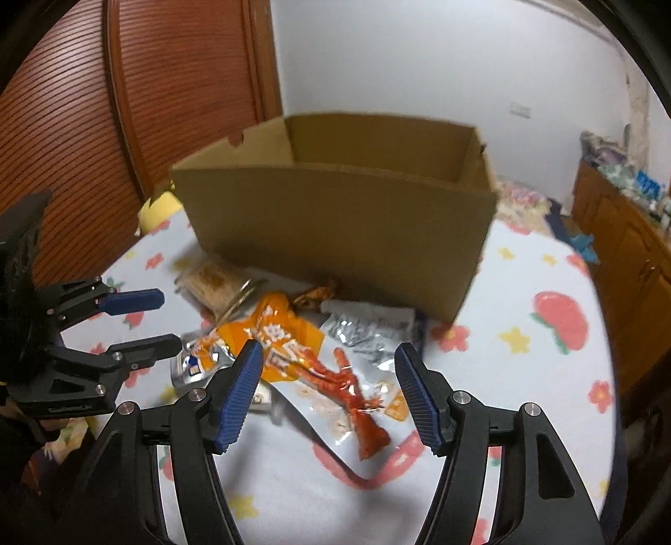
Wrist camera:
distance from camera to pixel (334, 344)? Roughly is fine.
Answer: approximately 18 centimetres
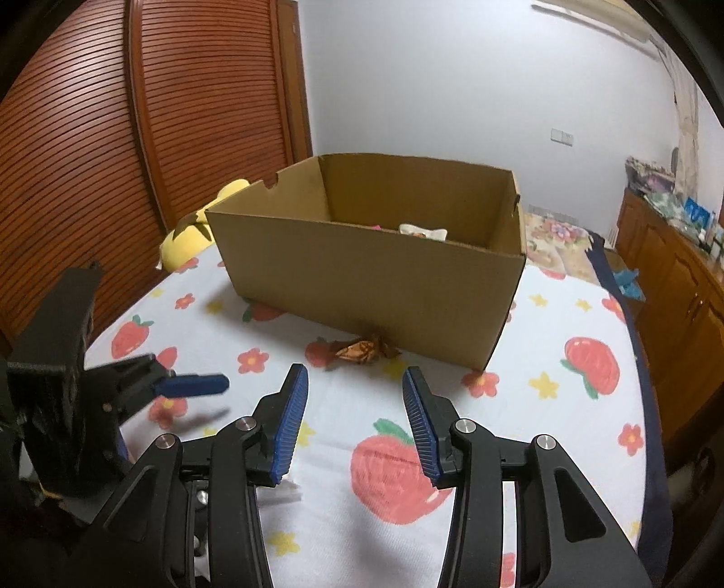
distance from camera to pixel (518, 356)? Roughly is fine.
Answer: approximately 23 centimetres
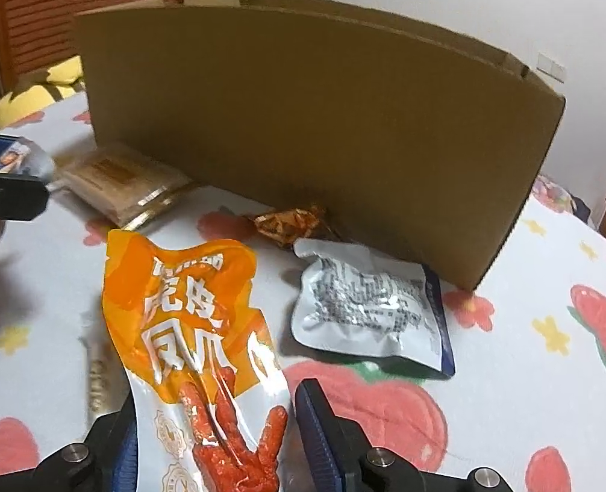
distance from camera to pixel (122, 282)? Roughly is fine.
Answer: approximately 13 centimetres
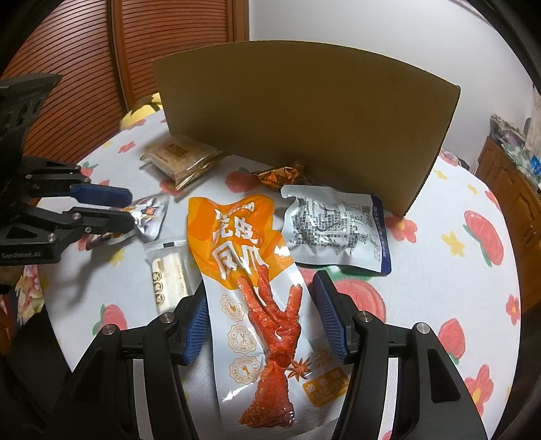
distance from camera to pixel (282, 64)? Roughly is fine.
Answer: approximately 12 centimetres
